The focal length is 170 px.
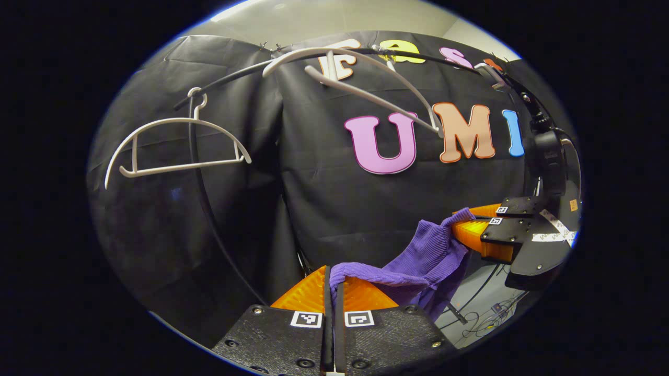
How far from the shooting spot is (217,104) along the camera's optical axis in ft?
1.300

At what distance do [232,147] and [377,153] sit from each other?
1.767ft

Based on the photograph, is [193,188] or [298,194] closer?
[193,188]

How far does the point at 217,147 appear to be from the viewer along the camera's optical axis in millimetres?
409

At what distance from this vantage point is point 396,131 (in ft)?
2.007

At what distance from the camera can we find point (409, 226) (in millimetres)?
620

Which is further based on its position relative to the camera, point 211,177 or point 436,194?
point 436,194

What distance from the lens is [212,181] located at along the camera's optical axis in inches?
15.37

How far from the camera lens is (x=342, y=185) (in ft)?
2.186

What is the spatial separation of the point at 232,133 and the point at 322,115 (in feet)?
1.304

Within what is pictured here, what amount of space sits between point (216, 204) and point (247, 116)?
0.401 m

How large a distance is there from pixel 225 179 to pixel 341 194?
435 millimetres

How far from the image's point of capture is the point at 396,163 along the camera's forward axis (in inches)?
24.24

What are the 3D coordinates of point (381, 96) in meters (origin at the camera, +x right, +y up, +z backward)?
(0.199, 0.444, -0.581)

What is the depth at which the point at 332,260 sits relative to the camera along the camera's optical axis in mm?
676

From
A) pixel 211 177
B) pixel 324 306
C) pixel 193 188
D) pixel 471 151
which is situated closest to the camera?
pixel 324 306

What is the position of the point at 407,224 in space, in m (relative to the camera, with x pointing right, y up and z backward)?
(0.300, -0.160, -0.622)

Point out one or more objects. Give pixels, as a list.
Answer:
- purple ribbed garment [418, 261]
- black rail [230, 78]
